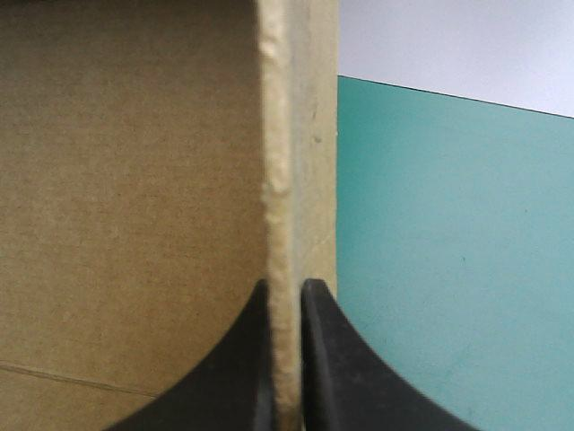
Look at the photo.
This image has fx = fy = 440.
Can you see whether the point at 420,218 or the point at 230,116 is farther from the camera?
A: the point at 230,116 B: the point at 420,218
B
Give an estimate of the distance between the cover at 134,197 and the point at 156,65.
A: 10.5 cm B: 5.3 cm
B
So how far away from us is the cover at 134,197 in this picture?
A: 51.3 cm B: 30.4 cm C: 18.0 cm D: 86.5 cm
C
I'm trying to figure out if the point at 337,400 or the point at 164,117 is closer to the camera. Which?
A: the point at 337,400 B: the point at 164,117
A
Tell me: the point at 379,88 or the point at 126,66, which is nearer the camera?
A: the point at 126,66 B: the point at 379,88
A
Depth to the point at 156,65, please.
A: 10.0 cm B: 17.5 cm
B
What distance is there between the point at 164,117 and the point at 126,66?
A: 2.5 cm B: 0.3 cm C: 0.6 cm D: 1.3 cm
A
